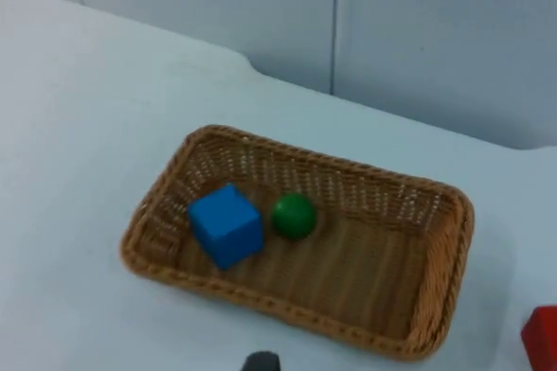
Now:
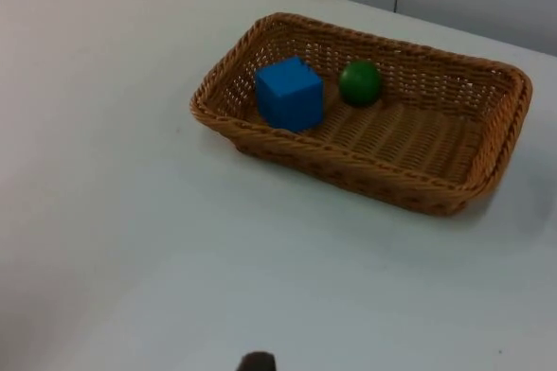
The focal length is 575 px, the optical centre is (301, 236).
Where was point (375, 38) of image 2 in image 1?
[312, 154]
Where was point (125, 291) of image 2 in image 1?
out of view
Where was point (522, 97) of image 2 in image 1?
[464, 228]
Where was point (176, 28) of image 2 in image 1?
[101, 125]
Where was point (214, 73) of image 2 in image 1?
[144, 206]
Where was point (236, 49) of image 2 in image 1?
[165, 176]
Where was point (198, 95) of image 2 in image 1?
[127, 238]
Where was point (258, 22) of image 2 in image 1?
[188, 138]
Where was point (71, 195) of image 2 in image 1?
out of view
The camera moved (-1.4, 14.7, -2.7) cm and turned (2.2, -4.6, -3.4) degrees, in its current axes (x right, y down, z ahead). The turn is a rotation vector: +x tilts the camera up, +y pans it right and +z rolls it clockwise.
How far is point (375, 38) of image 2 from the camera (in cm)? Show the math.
Same point in image 1: (312, 154)
Lens distortion: small
With the camera's turn undone = (312, 154) rotated by (-2.2, 4.6, 3.4) degrees = (362, 178)
Disparity in y = 178 - 38 = 140 px
Pixels from centre = 178 - 236 = -58 px
Depth = (focal length * move down - pixels from centre * move ahead) / disparity = (575 * 14.7 - (-58) * (-2.7)) / 140 = (8452.5 - 156.6) / 140 = 8295.9 / 140 = 59.3 cm
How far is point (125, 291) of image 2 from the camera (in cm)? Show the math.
Same point in image 1: out of view, so can't triangulate
Depth by eye ~ 47.0 cm
